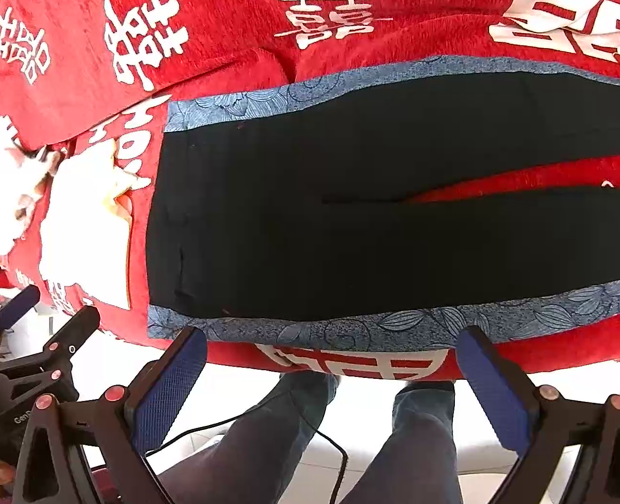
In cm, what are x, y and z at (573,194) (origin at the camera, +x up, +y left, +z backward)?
(6.3, -29.7, -23.4)

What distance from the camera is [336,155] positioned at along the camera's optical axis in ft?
1.115

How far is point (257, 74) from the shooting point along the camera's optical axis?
17.36 inches

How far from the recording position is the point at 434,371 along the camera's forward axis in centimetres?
32.6

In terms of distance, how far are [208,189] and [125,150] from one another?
0.972 ft

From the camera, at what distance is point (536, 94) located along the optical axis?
0.850 ft

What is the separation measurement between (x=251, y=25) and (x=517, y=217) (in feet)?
1.598

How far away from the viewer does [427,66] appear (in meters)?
0.313

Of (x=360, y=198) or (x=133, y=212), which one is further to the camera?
(x=133, y=212)

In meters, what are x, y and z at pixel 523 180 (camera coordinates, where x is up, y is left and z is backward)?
(0.080, -0.240, -0.264)

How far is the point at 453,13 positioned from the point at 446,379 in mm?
535

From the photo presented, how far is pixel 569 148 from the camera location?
0.240 meters

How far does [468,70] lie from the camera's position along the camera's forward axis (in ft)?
0.962

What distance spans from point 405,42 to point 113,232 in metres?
0.577

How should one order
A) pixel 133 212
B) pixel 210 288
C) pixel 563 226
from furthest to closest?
pixel 133 212, pixel 210 288, pixel 563 226

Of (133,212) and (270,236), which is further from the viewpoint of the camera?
(133,212)

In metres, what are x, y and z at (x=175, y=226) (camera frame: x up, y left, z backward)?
(0.035, 0.197, -0.402)

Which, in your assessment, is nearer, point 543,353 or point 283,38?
point 543,353

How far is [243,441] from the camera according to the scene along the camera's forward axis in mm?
416

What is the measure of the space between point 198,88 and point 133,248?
31.7 cm

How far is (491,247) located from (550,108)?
21.5cm

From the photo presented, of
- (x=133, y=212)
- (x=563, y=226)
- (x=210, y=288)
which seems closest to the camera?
(x=563, y=226)

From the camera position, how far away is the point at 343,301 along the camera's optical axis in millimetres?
303
